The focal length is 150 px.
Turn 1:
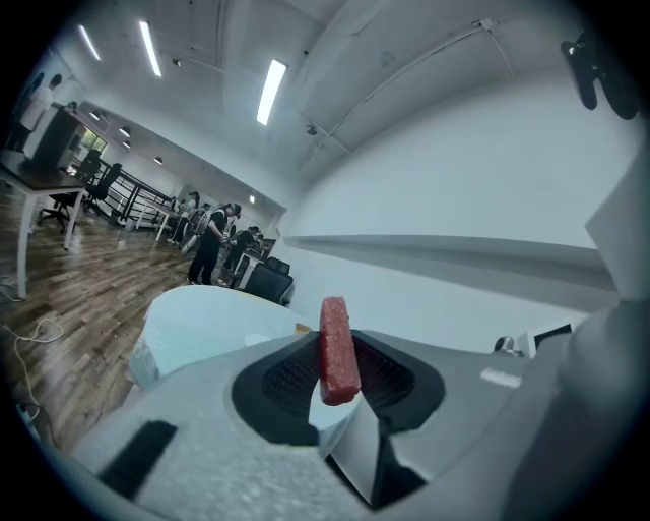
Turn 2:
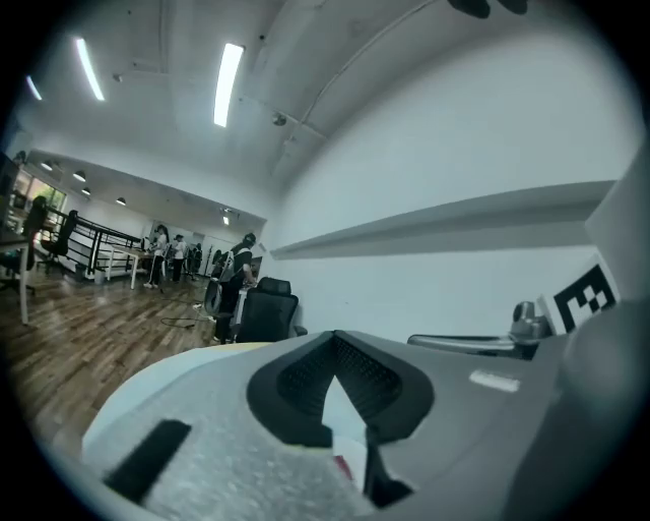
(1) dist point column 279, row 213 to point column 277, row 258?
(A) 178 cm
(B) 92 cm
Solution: B
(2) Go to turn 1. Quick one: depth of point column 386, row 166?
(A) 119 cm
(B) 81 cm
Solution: A
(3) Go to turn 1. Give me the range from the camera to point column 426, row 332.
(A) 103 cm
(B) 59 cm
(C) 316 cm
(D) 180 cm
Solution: B
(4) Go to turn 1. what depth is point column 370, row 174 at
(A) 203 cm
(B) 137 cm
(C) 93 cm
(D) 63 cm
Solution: B
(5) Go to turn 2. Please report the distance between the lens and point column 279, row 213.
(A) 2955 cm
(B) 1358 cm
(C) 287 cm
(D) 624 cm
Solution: C
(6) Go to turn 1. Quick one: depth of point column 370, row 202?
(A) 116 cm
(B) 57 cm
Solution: A
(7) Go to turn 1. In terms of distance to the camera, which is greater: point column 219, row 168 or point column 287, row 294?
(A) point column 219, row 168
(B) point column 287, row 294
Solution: A
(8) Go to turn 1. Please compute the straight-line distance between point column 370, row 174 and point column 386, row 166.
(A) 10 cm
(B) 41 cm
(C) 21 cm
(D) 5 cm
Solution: C
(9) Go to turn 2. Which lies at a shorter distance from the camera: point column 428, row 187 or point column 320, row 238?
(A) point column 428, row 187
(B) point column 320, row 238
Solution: A
